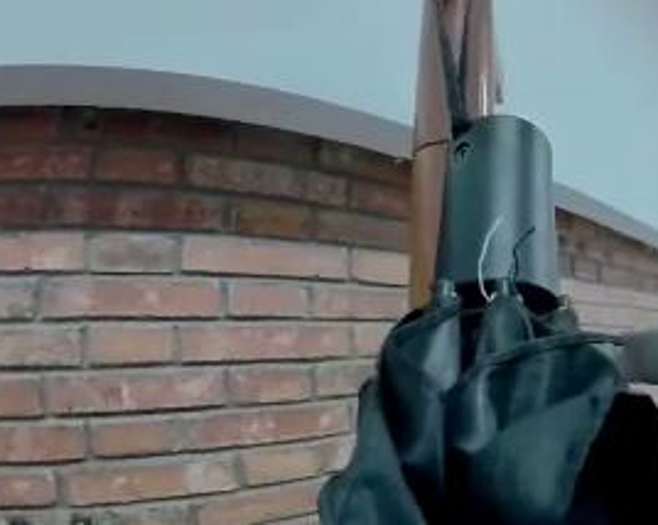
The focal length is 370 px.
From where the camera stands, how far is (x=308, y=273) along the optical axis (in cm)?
56.1

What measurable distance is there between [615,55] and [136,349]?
3.826 feet

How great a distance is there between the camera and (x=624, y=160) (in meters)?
0.668

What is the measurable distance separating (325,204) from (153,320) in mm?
283

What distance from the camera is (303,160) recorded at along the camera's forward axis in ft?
1.919

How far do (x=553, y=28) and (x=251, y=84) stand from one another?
64.5 centimetres

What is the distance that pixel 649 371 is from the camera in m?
0.096

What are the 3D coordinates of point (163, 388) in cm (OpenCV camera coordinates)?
(-22.2, 15.2, 48.3)

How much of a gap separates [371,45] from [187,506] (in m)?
0.660

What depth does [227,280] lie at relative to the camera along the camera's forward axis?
0.529 metres

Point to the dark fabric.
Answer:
(489, 509)

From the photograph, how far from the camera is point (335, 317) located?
561 mm

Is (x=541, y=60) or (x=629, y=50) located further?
(x=629, y=50)

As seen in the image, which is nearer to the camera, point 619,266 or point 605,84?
point 605,84

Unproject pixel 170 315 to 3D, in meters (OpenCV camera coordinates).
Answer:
(-0.207, 0.061, 0.502)

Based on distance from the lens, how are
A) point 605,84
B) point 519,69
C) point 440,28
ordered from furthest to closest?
point 605,84 > point 519,69 > point 440,28

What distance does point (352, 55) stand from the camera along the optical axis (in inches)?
19.11

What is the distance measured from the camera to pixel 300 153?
0.585m
